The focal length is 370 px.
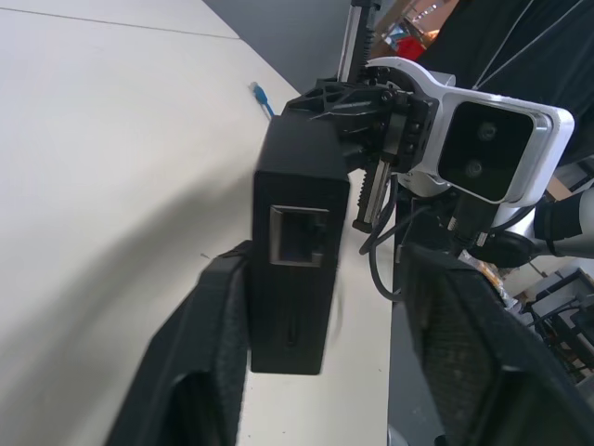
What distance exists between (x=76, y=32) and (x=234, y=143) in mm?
150

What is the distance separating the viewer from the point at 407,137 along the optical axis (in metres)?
0.162

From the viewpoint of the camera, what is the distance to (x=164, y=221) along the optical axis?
8.69 inches

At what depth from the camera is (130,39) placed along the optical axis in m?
0.336

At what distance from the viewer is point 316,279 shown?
8.0 cm

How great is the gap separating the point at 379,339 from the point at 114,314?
0.193 m

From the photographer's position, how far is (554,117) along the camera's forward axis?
0.446 feet

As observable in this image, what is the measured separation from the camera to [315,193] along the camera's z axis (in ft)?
0.247

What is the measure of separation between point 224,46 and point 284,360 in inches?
20.23

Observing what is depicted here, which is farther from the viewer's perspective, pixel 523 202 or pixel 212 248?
pixel 212 248

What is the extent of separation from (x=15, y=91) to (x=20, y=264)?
0.399 feet

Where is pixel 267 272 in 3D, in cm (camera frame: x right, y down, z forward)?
(-0.6, 1.0, 8.0)

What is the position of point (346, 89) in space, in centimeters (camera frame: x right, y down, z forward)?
(2.2, -5.9, 15.8)

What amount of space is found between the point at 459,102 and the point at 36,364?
19.9 cm

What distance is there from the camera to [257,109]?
17.28 inches

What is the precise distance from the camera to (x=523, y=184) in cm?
14.3

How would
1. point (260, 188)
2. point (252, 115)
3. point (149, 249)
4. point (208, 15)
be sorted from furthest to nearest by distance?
point (208, 15) → point (252, 115) → point (149, 249) → point (260, 188)

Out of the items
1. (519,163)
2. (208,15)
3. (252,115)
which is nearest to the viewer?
(519,163)

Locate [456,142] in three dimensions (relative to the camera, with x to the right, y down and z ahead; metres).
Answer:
(0.071, -0.036, 0.161)

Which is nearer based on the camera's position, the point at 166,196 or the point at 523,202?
the point at 523,202

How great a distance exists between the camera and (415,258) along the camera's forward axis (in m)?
0.091

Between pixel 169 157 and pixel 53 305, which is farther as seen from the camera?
pixel 169 157

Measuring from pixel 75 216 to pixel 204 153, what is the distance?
131 millimetres
